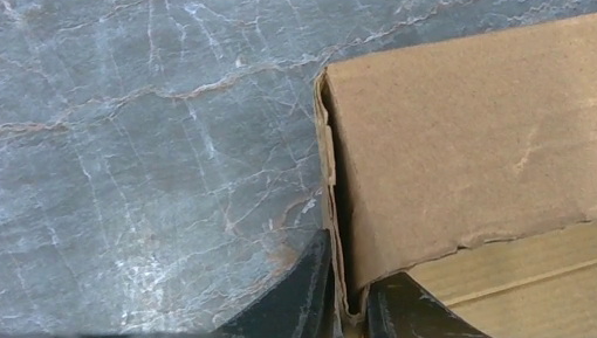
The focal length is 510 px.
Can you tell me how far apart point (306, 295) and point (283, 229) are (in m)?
0.099

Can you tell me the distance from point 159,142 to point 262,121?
39 mm

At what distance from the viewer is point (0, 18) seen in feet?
0.651

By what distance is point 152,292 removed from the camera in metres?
0.189

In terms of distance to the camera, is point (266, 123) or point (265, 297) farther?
point (266, 123)

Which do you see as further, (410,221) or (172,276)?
(172,276)

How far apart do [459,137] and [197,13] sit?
0.136 m

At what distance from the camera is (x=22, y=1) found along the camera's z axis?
0.199 meters

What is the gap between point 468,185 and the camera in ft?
0.312

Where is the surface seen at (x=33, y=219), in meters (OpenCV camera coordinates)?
(-0.094, 0.018, 0.191)

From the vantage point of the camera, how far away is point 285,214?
0.194m

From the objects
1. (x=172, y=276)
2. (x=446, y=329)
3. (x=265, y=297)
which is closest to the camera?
(x=446, y=329)

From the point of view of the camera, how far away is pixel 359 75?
107 mm

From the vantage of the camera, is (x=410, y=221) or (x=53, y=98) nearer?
(x=410, y=221)

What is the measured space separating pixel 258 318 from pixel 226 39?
5.50 inches

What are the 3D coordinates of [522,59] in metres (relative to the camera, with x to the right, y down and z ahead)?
(0.048, -0.024, 0.105)

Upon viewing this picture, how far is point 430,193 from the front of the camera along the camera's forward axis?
95mm

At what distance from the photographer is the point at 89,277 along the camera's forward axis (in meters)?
0.189

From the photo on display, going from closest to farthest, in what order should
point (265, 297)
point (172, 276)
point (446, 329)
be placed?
point (446, 329)
point (265, 297)
point (172, 276)

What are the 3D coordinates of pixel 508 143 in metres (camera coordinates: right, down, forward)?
(0.042, -0.005, 0.098)

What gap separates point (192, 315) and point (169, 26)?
4.30 inches

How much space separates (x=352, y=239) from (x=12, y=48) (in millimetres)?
161

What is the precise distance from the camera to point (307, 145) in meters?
0.198
